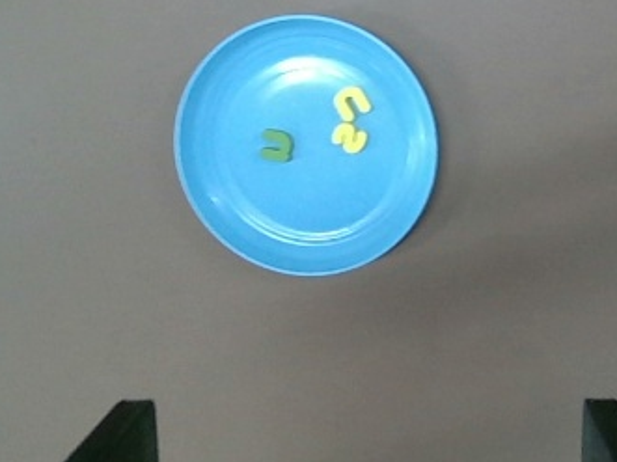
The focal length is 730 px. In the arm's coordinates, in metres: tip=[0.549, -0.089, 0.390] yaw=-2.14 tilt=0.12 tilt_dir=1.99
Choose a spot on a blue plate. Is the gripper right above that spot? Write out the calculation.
Blue plate: pixel (306, 129)
Spot straight below the gripper: (439, 125)
Gap right in the picture ≈ -0.101 m
Gap up in the picture ≈ 0.000 m
Picture right, in the arm's axes = (cos(yaw), sin(yaw)) = (cos(-2.14), sin(-2.14)) = (-0.539, -0.842)
Picture up, in the arm's axes = (-sin(yaw), cos(yaw)) = (0.842, -0.539)
Move = gap right * picture right + gap up * picture up = -0.101 * (-0.539, -0.842) + 0.000 * (0.842, -0.539) = (0.054, 0.085) m
Goal = tip + move = (0.549, -0.089) + (0.054, 0.085) = (0.603, -0.004) m
Distance to move = sqrt(0.054^2 + 0.085^2) = 0.101 m
Lined up (within 0.02 m)? 0.101 >= 0.02, so no
